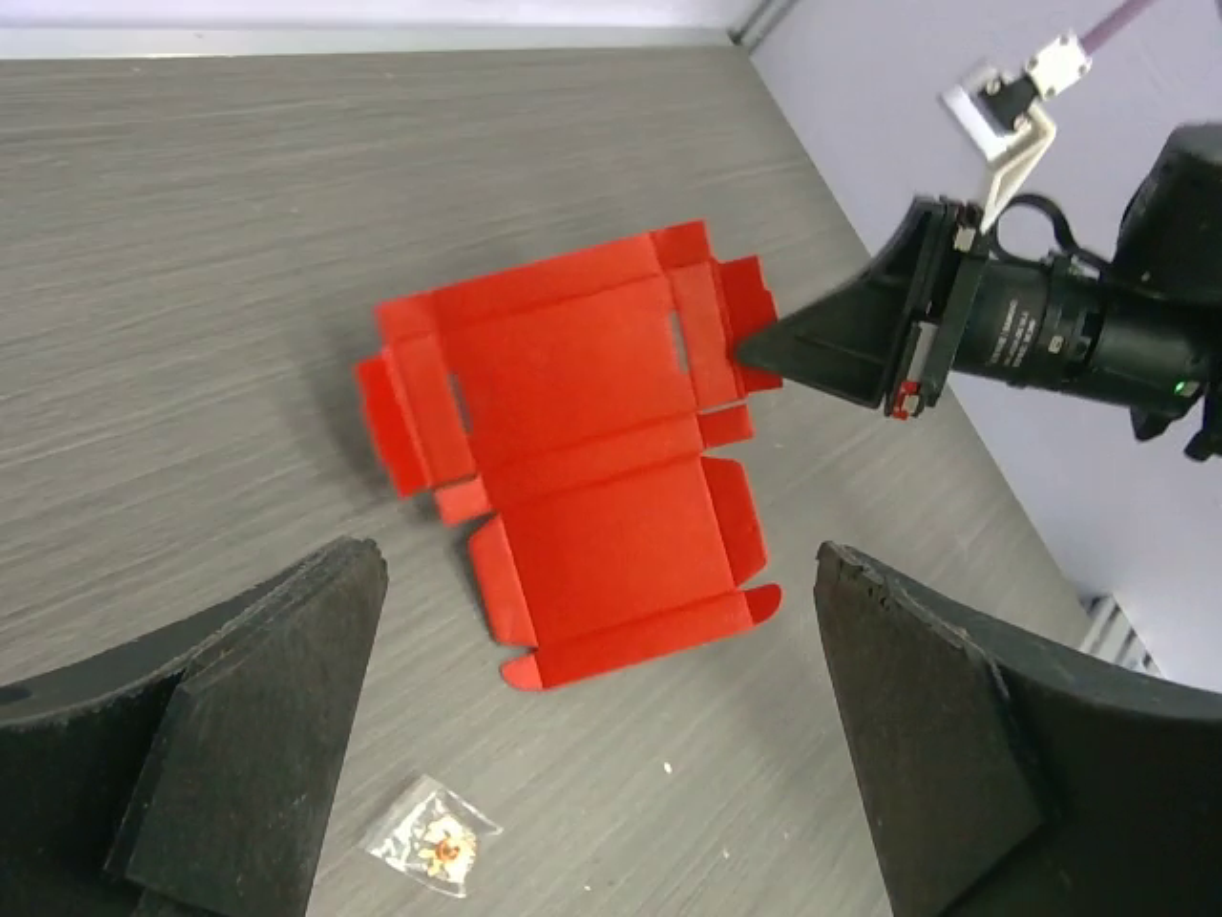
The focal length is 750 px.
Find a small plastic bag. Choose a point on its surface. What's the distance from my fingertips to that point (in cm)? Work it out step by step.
Where the fingertips would meet: pixel (595, 554), depth ~ 14.9 cm
Small plastic bag: pixel (430, 835), depth ~ 36.2 cm
Ahead = object depth - fingertip depth = 36.2 - 14.9 = 21.3 cm
Right of the fingertips ~ -8.5 cm
Down from the fingertips ~ 16.3 cm
Total distance = sqrt(ahead**2 + right**2 + down**2) = sqrt(21.3**2 + (-8.5)**2 + 16.3**2) = 28.1 cm
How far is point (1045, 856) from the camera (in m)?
0.073
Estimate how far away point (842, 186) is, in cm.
79.0
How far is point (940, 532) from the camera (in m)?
0.670
